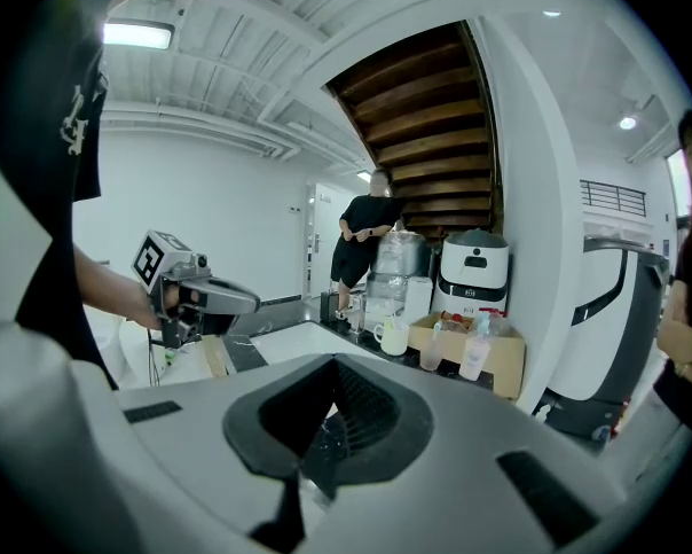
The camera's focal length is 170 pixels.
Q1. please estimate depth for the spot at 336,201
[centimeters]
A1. The z-distance from the camera to the spot at 336,201 is 323.9cm.

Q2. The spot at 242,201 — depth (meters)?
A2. The spot at 242,201 is at a depth of 1.964m.

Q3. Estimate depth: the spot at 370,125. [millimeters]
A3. The spot at 370,125 appears at a camera distance of 1495mm.

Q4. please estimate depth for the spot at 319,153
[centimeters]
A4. Relative to the camera, the spot at 319,153 sits at a depth of 229.4cm.

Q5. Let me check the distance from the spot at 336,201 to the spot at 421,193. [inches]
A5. Straight-line distance, the spot at 336,201 to the spot at 421,193: 69.7in.

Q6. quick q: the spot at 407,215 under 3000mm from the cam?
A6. yes

